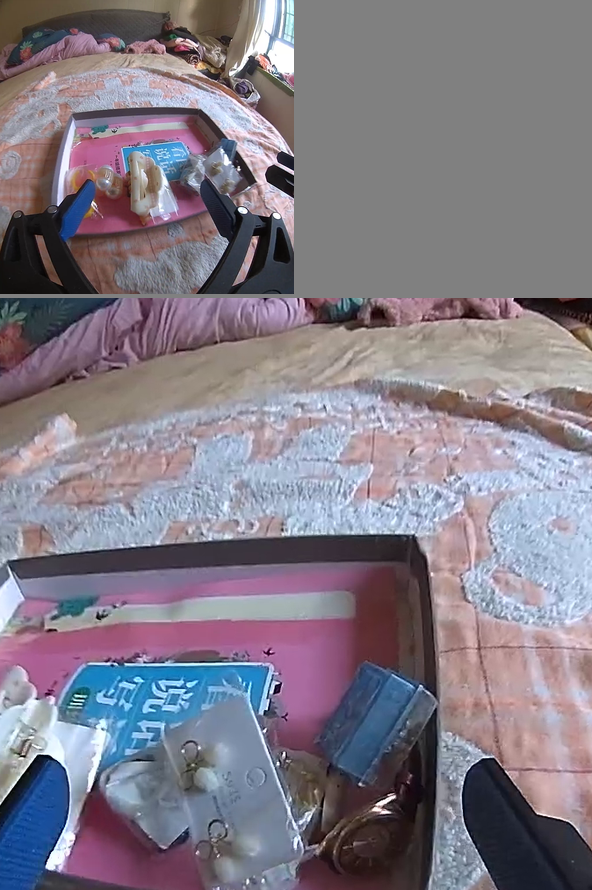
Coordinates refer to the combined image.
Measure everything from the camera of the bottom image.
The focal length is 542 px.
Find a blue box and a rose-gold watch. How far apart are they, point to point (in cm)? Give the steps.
Blue box: at (374, 719), depth ≈ 19.5 cm
Rose-gold watch: at (366, 844), depth ≈ 18.4 cm
Gap across the image ≈ 4.5 cm
Depth gap = 19.5 - 18.4 = 1.1 cm
Total distance = √(gap across the image² + depth gap²) = √(4.5² + 1.1²) = 4.6 cm
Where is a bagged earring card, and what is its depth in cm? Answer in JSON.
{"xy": [233, 797], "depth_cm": 18.1}
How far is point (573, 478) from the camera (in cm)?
42.3
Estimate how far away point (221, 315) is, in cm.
128.6
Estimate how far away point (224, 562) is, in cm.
35.1
